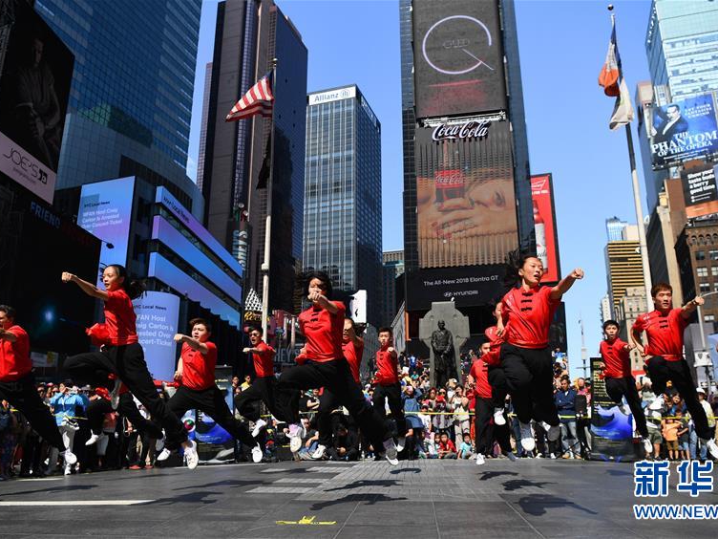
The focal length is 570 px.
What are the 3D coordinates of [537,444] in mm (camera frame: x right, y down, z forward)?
(5102, 5021, 16512)

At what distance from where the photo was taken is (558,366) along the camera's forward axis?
81.5 feet

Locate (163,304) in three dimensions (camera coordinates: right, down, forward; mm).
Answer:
(-19065, 3400, 55936)

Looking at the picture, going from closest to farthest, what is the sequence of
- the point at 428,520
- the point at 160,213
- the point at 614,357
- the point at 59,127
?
1. the point at 428,520
2. the point at 614,357
3. the point at 59,127
4. the point at 160,213

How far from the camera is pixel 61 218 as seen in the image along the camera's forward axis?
1917 inches

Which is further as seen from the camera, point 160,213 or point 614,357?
point 160,213

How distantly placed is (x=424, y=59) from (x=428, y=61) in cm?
51

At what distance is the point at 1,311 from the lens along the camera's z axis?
27.6 ft

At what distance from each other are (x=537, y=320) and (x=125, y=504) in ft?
17.2

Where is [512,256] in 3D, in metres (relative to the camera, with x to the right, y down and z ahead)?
(2.19, -0.18, 8.24)

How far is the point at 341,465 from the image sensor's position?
484 inches

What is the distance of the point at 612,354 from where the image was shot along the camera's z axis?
10.7 meters

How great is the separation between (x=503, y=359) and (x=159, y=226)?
6374 cm

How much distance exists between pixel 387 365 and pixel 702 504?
22.3ft

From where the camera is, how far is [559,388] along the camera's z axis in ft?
52.3

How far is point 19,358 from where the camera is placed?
26.6 feet

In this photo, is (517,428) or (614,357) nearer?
(614,357)

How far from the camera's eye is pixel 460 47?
6829cm

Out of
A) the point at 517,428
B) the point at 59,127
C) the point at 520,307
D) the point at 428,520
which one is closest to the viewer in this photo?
the point at 428,520

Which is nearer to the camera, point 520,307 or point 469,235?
point 520,307

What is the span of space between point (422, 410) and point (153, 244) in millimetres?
53629

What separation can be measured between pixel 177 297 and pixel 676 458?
165 feet

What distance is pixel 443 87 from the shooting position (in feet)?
222
